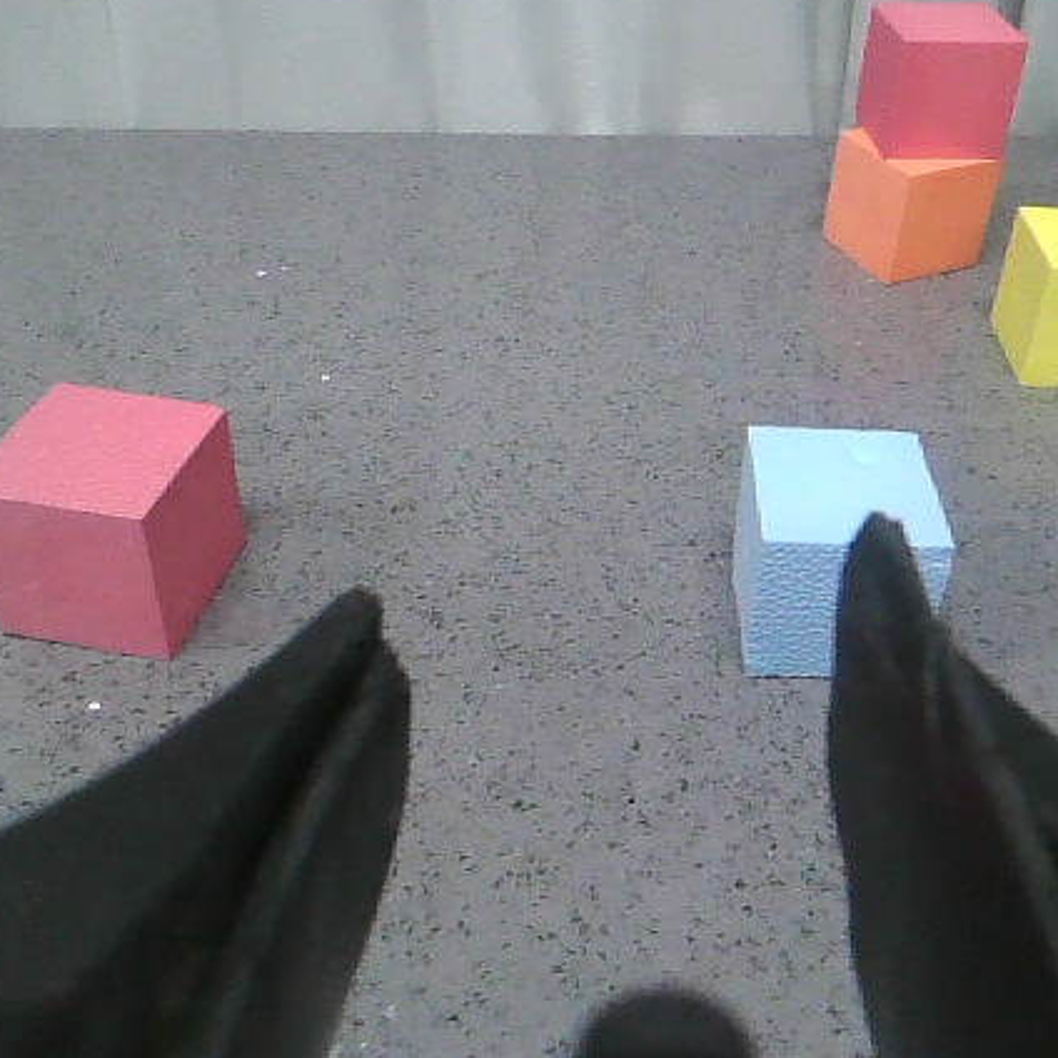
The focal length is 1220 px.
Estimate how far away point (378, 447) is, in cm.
49.9
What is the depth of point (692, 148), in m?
0.769
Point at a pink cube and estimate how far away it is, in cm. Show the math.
Pixel: (101, 510)
Edge pixels: (80, 643), (118, 392)
Apparent size = sqrt((118 - 80)^2 + (643 - 392)^2) = 254 px
Physical size: about 8.3 cm
Depth = focal length * physical size / apparent size = 1220 * 8.3 / 254 = 39.9 cm
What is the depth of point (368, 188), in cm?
69.6
